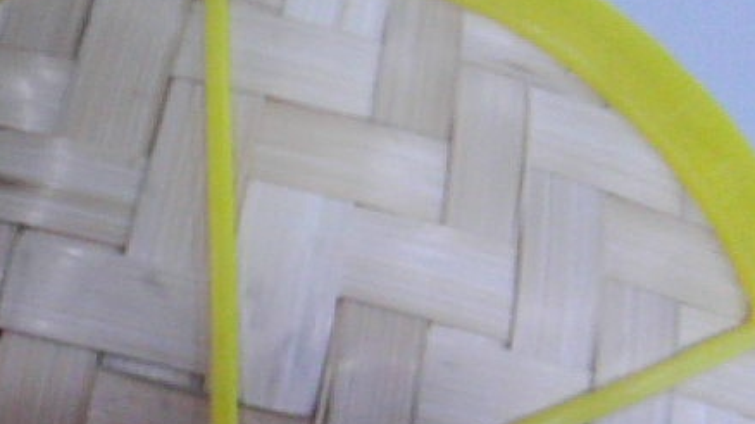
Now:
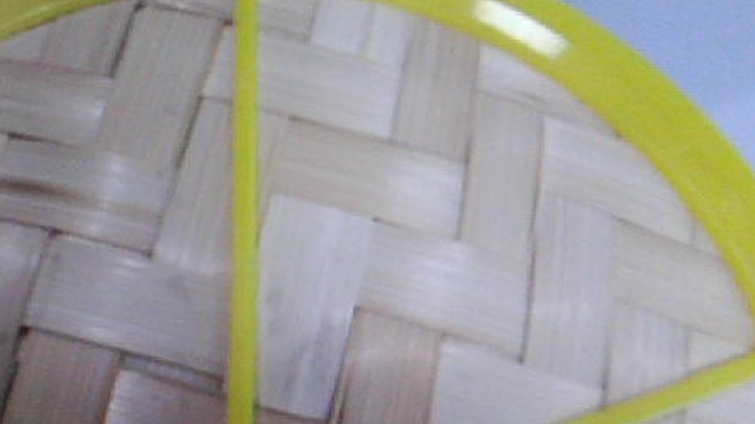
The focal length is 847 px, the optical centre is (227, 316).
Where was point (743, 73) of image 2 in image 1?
out of view
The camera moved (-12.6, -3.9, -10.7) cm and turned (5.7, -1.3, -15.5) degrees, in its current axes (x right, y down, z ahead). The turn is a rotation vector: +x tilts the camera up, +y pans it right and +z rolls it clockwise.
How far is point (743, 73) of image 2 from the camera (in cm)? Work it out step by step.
Same point in image 1: out of view, so can't triangulate
Estimated depth ≈ 28.5 cm
